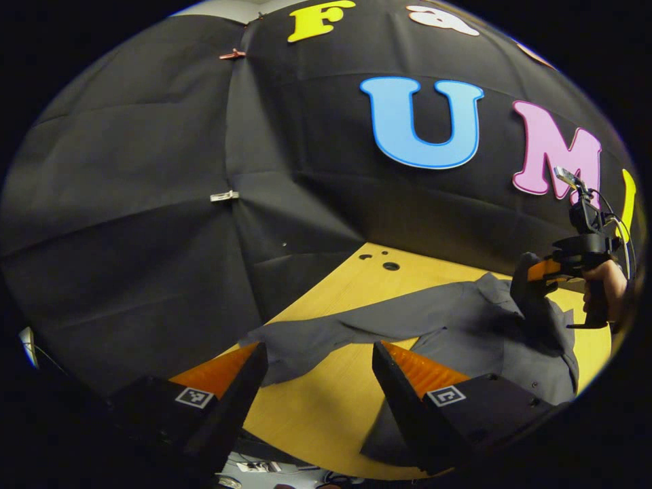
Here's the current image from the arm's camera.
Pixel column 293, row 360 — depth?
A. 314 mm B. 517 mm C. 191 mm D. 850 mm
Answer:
A. 314 mm
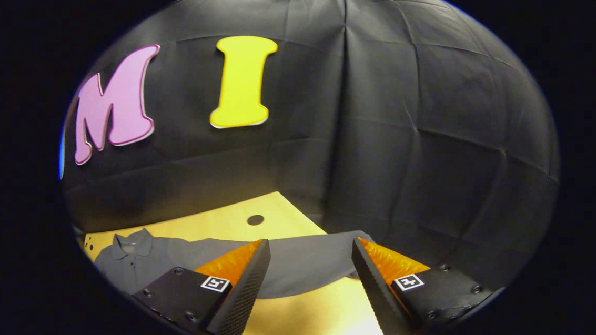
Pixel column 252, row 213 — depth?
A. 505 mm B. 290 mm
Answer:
A. 505 mm
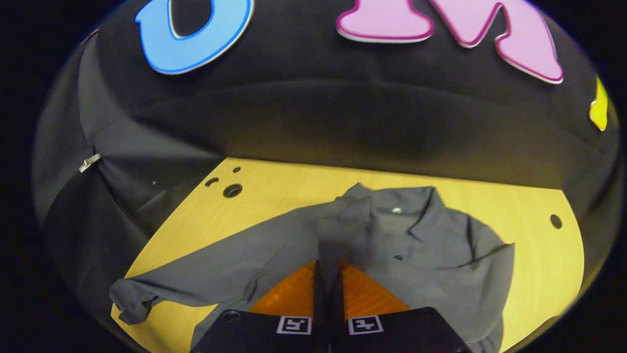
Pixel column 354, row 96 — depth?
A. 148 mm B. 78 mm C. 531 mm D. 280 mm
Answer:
D. 280 mm
